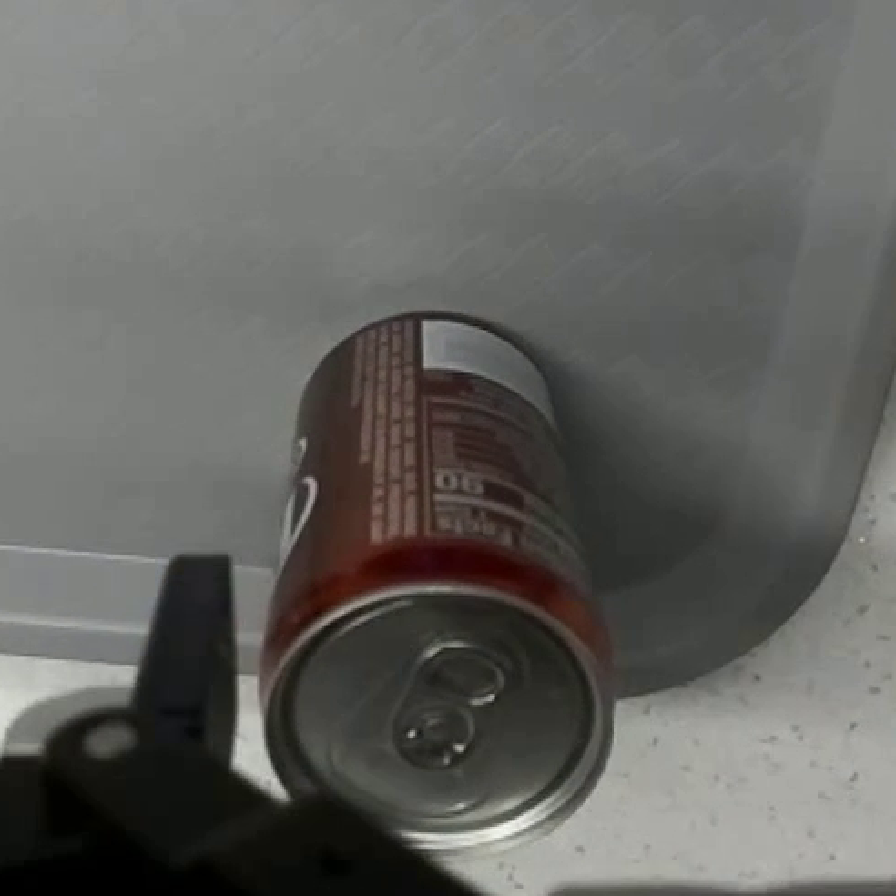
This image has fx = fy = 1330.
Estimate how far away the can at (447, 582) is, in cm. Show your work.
Real span ≈ 5.0 cm
Endpoints: (275, 582), (589, 582)
Span in the image = 589 − 275 = 314 px
Distance = focal length × real span ÷ span in the image = 1330 × 5.0 ÷ 314 = 21.2 cm
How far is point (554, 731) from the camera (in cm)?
20.6
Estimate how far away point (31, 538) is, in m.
0.316
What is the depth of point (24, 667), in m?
0.338
